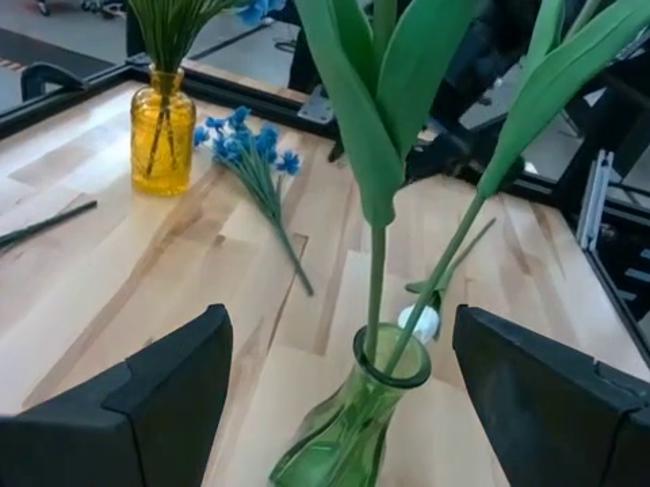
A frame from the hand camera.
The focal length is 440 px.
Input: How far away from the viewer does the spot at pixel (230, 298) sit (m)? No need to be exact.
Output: 0.37
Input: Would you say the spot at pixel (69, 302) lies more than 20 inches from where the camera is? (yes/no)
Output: no
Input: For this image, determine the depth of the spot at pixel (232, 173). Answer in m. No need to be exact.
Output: 0.54
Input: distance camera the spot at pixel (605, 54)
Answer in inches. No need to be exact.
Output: 6
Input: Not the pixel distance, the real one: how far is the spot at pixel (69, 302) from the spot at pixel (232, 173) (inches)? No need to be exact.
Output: 10
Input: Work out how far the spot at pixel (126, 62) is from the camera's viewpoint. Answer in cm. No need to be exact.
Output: 71
